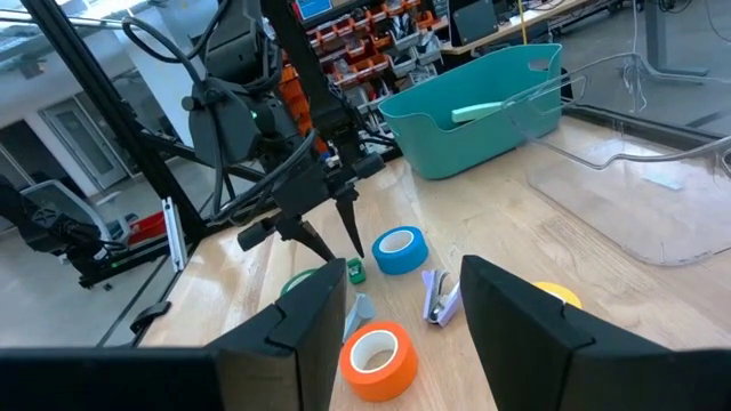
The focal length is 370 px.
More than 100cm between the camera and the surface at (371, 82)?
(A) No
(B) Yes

B

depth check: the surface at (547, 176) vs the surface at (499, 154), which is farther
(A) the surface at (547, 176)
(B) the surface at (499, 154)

B

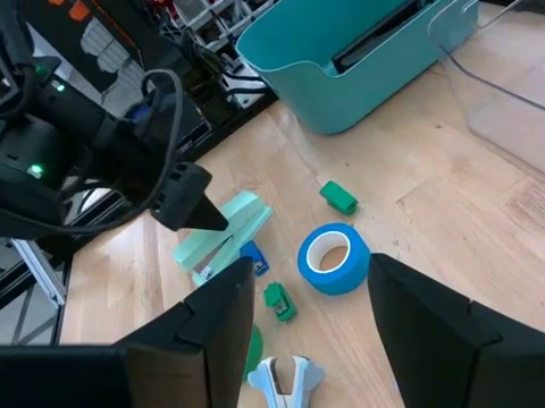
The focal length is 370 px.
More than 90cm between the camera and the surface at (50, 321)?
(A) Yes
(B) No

B

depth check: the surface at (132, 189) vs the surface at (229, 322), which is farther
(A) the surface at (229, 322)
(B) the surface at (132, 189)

B

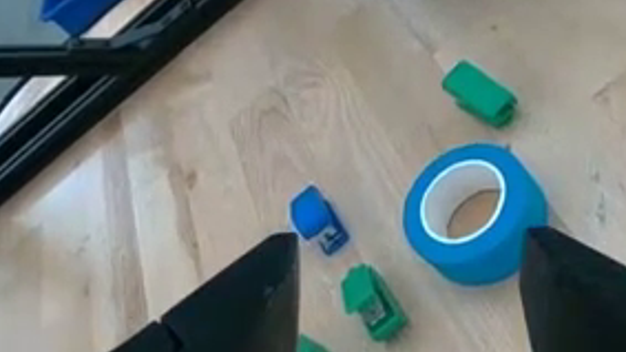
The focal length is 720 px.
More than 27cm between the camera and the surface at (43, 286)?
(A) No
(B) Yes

B

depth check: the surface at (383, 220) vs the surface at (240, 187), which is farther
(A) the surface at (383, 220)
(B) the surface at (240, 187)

B

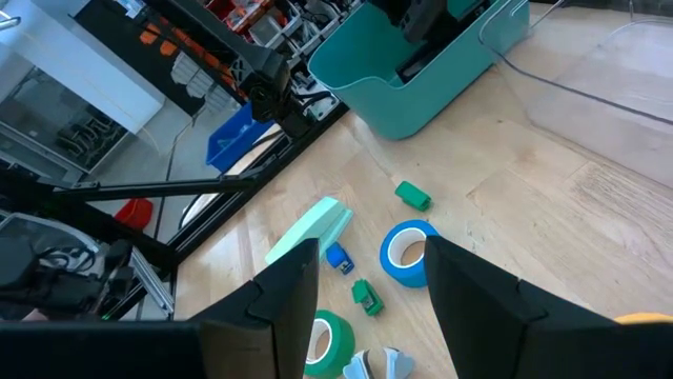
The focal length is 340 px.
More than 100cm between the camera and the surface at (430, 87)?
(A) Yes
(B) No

B

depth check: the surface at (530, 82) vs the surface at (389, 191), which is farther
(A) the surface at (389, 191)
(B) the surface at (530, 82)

A

